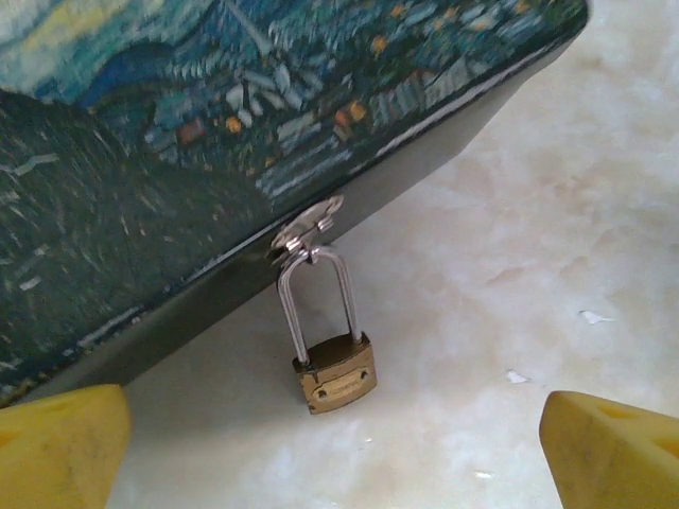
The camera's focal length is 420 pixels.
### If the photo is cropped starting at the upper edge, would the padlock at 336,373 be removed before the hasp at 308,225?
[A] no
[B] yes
[A] no

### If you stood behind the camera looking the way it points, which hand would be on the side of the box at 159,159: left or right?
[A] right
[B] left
[B] left

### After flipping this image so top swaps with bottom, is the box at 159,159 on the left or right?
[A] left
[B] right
[A] left

